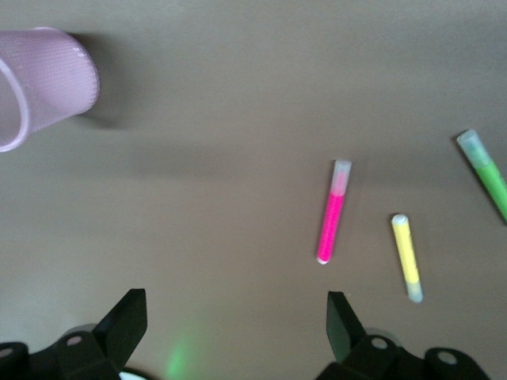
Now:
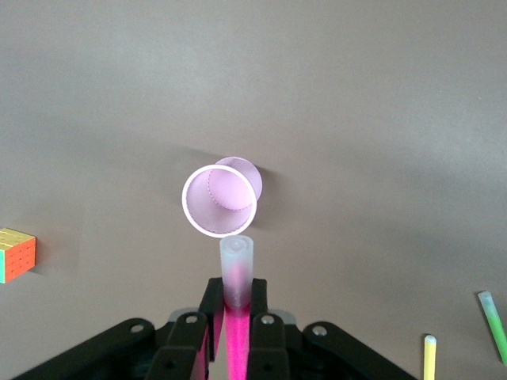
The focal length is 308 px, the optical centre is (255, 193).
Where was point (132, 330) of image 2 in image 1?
on the gripper
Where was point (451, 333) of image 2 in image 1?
[428, 205]
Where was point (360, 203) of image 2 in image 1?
[235, 45]
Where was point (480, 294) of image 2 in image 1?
[460, 138]
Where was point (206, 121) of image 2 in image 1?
out of view
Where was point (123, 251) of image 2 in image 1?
out of view
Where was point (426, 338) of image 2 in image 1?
[394, 220]
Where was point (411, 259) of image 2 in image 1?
[342, 112]
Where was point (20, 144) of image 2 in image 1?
out of view
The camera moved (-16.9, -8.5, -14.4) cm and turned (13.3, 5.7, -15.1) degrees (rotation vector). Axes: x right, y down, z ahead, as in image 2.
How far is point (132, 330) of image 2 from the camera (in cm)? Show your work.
In image 1: it moves with the camera, so can't triangulate
Depth ~ 10.8 cm
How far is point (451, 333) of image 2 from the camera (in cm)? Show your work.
In image 1: (428, 205)
Lens distortion: small
With the camera's turn undone = (428, 205) rotated by (-13.3, -5.7, 15.1) degrees = (379, 317)
Shift in x = 379 - 451 = -72 px
Pixels from centre = 379 - 255 = 124 px
Depth = (focal length * move right - pixels from centre * move ahead) / shift = (308 * (-16.9) - 124 * (-14.4)) / (-72) = (-5205.2 - (-1785.6)) / (-72) = -3419.6 / (-72) = 47.5 cm
